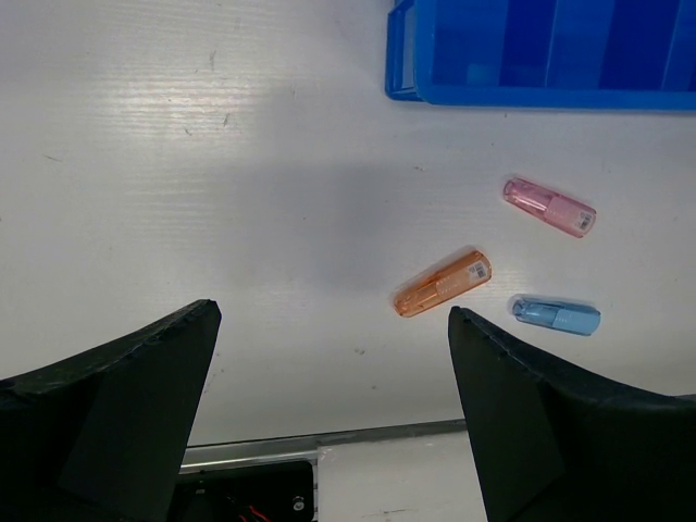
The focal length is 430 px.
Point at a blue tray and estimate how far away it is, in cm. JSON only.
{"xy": [511, 53], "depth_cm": 30.1}
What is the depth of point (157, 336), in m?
0.107
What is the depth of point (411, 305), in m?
0.351
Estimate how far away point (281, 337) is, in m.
0.351
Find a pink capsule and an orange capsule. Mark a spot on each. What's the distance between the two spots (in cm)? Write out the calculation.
Pink capsule: pixel (559, 211), depth: about 34.5 cm
Orange capsule: pixel (450, 277), depth: about 34.8 cm
Offset in the image plane: about 10.3 cm
Depth offset = 34.8 - 34.5 = 0.3 cm
Distance = sqrt(offset in the image plane^2 + depth offset^2) = sqrt(10.3^2 + 0.3^2) = 10.3 cm
